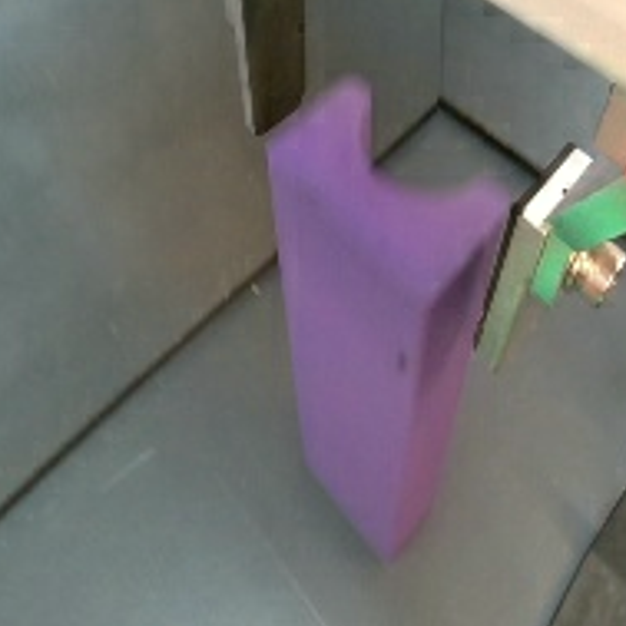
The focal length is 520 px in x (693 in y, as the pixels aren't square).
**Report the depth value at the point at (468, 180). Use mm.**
348 mm

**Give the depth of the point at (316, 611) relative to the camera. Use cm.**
23.1 cm

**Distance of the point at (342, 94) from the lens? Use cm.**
15.5 cm

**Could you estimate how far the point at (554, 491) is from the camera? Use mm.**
247 mm

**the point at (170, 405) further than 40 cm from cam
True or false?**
false

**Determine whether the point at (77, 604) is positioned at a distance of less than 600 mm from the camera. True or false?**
true

